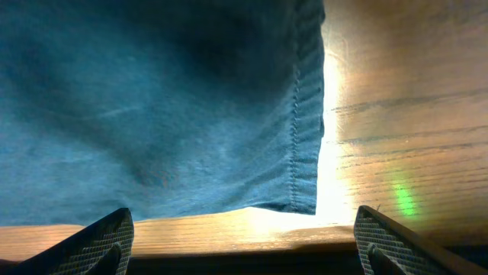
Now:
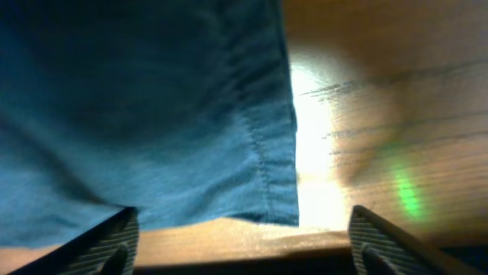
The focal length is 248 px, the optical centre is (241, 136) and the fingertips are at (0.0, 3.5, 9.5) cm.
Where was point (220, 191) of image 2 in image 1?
[255, 183]
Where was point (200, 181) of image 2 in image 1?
[248, 174]
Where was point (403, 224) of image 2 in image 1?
[401, 221]
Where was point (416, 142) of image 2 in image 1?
[412, 150]
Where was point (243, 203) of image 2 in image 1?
[271, 194]
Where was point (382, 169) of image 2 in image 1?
[384, 171]
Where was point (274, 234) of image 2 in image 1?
[289, 227]
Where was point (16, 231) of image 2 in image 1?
[78, 210]
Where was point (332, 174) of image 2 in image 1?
[344, 173]
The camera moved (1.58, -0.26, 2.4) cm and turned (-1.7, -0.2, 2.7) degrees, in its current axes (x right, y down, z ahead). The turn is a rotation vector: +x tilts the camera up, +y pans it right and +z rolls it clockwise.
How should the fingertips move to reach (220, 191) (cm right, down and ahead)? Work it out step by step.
Match in image 1: (255, 183)
Lens distortion: small
With the camera's turn undone = (255, 183) rotated by (1.7, 0.2, -2.7) degrees = (258, 175)
Shift in x = 258 - 220 = 38 px
Pixels from centre = 258 - 241 = 17 px
Depth = (focal length * move right - pixels from centre * move ahead) / shift = (248 * 1.58 - 17 * 2.4) / 38 = (391.84 - 40.8) / 38 = 351.04 / 38 = 9.2 cm
Right of the camera = (x - centre x) * depth / focal length = (220 - 241) * 9.2 / 248 = -0.8 cm
Down from the camera = (y - centre y) * depth / focal length = (191 - 136) * 9.2 / 248 = 2.0 cm
From the fingertips = (right, down, depth) - fingertips = (-0.8, 2.0, 9.2) - (0.0, 3.5, 9.5) = (-0.8, -1.5, -0.3) cm
Would the fingertips close on that exact spot? maybe
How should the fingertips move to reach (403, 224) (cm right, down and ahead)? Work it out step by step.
Match in image 1: (401, 221)
Lens distortion: small
With the camera's turn undone = (401, 221) rotated by (1.7, 0.2, -2.7) degrees = (404, 205)
Shift in y = 205 - 224 = -19 px
Pixels from centre = 205 - 136 = 69 px
Depth = (focal length * move down - pixels from centre * move ahead) / shift = (248 * (-0.26) - 69 * 2.4) / (-19) = (-64.48 - 165.6) / (-19) = -230.08 / (-19) = 12.1 cm
Right of the camera = (x - centre x) * depth / focal length = (403 - 241) * 12.1 / 248 = 7.9 cm
Down from the camera = (y - centre y) * depth / focal length = (224 - 136) * 12.1 / 248 = 4.3 cm
From the fingertips = (right, down, depth) - fingertips = (7.9, 4.3, 12.1) - (0.0, 3.5, 9.5) = (7.9, 0.8, 2.6) cm
Would the fingertips close on that exact spot? no
